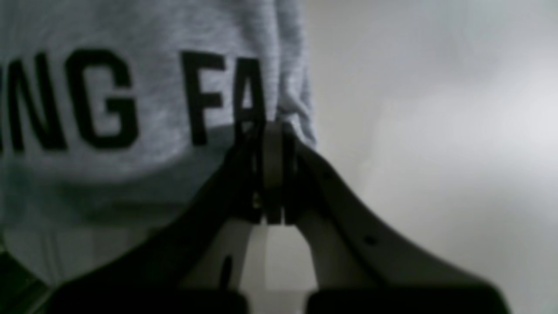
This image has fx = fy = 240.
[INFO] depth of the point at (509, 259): 5.5 in
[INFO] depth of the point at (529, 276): 5.5 in
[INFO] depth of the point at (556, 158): 5.0 in
